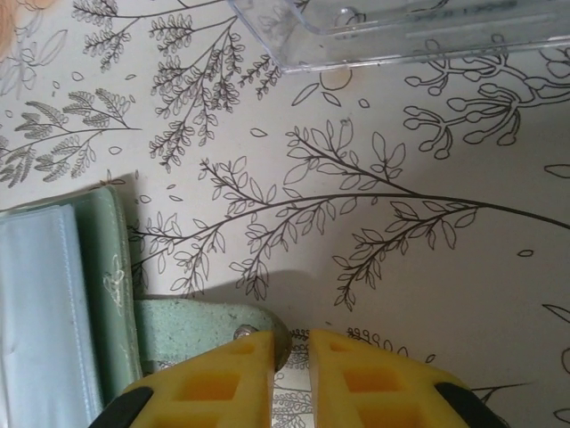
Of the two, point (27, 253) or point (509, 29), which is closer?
point (509, 29)

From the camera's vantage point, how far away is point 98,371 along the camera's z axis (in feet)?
0.403

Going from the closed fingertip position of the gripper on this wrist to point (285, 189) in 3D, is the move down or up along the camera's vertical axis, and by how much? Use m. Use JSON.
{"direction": "up", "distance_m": 0.043}

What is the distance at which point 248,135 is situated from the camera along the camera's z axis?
0.107 m

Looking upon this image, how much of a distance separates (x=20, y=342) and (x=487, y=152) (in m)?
0.177

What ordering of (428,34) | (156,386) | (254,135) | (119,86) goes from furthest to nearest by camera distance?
(119,86) → (254,135) → (428,34) → (156,386)

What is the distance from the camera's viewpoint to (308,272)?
0.100m

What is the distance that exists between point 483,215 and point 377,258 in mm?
27

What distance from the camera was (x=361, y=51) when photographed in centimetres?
9.2

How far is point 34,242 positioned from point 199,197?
7.2 centimetres

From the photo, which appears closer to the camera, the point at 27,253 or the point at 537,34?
the point at 537,34

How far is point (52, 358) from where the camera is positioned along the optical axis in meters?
0.130

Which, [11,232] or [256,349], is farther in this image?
[11,232]

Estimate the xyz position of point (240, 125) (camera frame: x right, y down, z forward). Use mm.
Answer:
(-15, -27, 108)

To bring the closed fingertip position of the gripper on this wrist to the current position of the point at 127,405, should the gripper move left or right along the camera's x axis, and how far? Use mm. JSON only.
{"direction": "left", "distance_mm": 28}

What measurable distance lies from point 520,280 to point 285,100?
0.076 m

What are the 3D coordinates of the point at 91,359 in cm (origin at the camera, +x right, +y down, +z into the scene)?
(-6.9, 5.1, 12.1)

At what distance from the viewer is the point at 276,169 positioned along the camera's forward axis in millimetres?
103

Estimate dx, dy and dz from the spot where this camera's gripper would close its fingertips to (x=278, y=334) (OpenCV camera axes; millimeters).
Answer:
(-4, 1, 11)

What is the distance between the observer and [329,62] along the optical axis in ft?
0.315

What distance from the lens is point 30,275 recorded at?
0.438 ft

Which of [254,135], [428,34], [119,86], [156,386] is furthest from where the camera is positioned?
[119,86]

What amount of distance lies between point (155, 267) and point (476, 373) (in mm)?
103

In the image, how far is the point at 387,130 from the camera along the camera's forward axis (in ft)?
0.296

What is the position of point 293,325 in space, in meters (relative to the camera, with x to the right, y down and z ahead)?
(0.002, 0.033, 0.102)

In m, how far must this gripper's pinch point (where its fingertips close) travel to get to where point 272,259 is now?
0.025

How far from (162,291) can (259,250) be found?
1.67 inches
